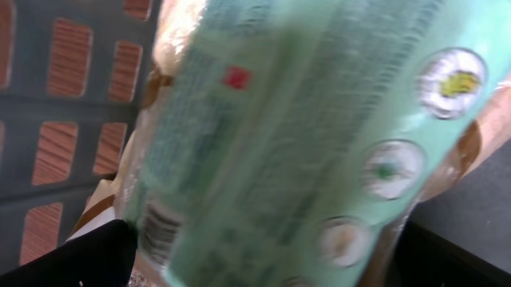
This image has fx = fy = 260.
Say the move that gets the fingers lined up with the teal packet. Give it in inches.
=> Pointing the fingers straight at the teal packet calls for a shift of 0.8 inches to the right and 2.2 inches up.
